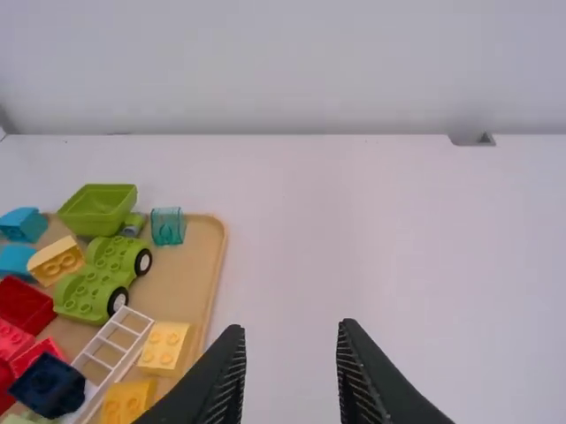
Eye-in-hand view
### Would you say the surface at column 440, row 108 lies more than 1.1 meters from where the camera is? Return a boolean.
False

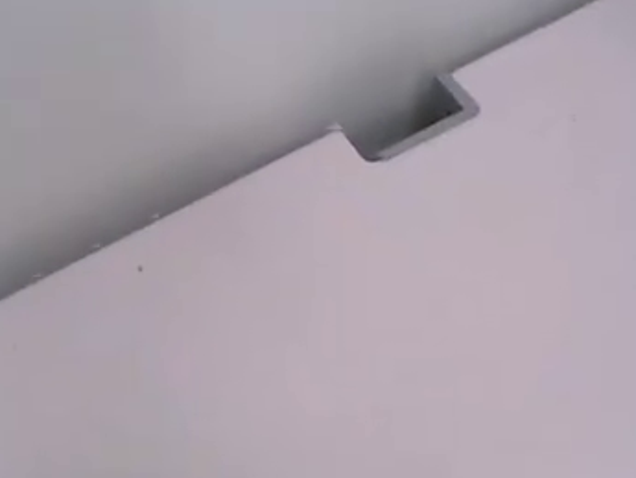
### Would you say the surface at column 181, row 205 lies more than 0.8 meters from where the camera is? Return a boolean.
False

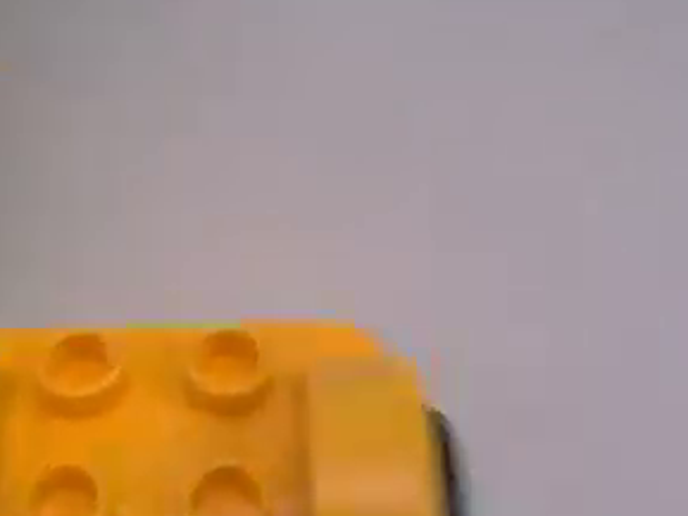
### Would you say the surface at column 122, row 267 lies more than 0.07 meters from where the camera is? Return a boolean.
True

